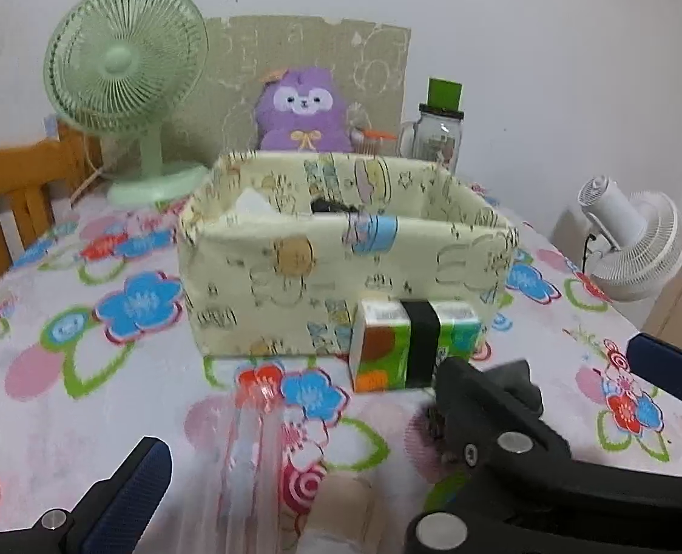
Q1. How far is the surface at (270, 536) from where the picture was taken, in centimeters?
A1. It's about 13.2 cm away.

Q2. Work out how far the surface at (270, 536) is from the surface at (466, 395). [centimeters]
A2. It comes to 11.3 cm.

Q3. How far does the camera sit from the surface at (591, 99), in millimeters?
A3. The depth is 655 mm.

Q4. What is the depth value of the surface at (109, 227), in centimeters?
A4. That's 40.4 cm.

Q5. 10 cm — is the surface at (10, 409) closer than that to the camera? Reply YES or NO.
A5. NO.

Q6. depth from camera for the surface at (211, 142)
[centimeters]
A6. I'd estimate 61.9 cm.

